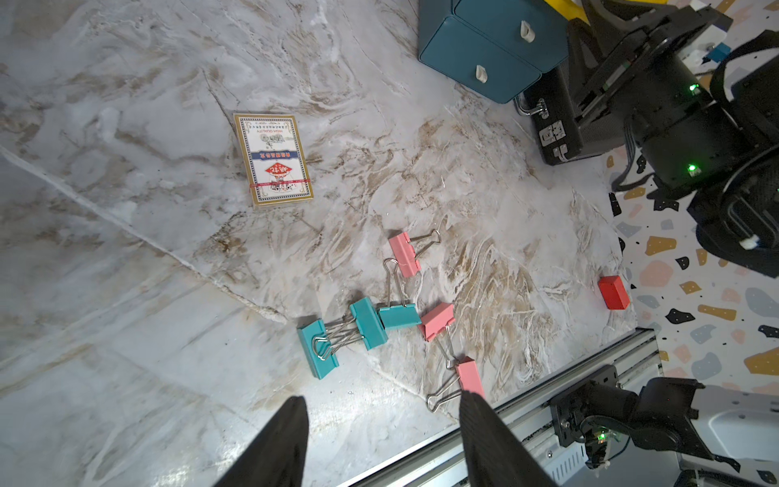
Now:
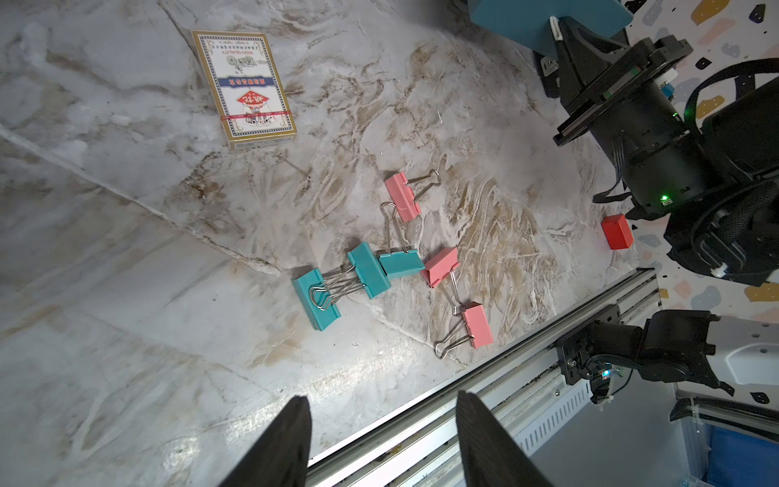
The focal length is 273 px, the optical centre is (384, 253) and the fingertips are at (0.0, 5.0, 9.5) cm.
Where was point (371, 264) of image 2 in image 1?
[370, 317]
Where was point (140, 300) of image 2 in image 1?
[162, 342]
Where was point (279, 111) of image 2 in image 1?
[300, 179]
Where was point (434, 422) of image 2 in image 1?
[423, 476]
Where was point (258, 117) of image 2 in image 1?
[281, 184]
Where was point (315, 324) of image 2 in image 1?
[315, 372]
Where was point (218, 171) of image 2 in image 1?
[242, 228]
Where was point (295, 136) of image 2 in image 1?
[311, 199]
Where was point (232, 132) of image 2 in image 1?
[258, 197]
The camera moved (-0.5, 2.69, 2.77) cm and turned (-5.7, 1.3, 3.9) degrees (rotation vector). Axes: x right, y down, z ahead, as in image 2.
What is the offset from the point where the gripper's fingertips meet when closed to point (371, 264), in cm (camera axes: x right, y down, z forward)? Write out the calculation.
In image 1: (370, 317)
Lens distortion: small, but non-square pixels can throw off triangulation
Depth ≈ 27.4 cm
Right of the camera = (x - centre x) × depth / focal length = (371 - 384) × 27.4 / 273 = -1.3 cm
Down from the camera = (y - centre y) × depth / focal length = (264 - 253) × 27.4 / 273 = 1.1 cm
From the fingertips = (right, down, depth) - fingertips = (-1.3, 1.1, 27.4) - (0.0, 5.0, 9.5) = (-1.3, -3.9, 17.9) cm
Would the fingertips close on that exact spot? no
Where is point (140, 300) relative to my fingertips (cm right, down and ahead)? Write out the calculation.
In image 1: (162, 342)
Lens distortion: small, but non-square pixels can throw off triangulation
Depth ≈ 20.5 cm
Right of the camera ≈ -18.3 cm
Down from the camera ≈ 3.3 cm
From the fingertips = (right, down, depth) - fingertips = (-18.3, 3.3, 20.5) - (0.0, 5.0, 9.5) = (-18.3, -1.7, 11.0) cm
Would the fingertips close on that exact spot? no
